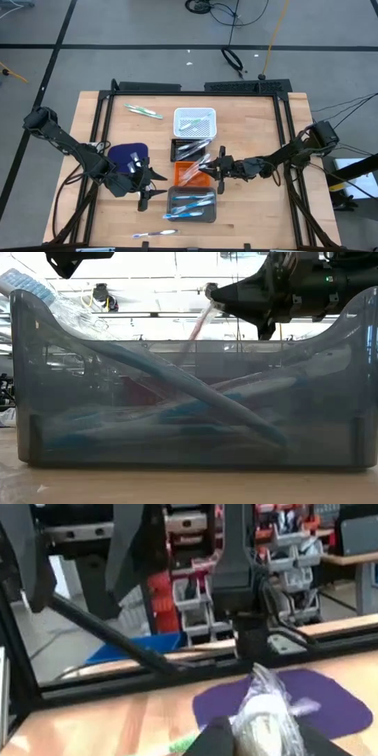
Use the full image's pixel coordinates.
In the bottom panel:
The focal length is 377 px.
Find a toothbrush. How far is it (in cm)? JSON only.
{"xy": [260, 717], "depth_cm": 8.8}
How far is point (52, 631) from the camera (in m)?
4.66
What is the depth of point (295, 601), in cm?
219.1
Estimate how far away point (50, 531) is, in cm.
25.4
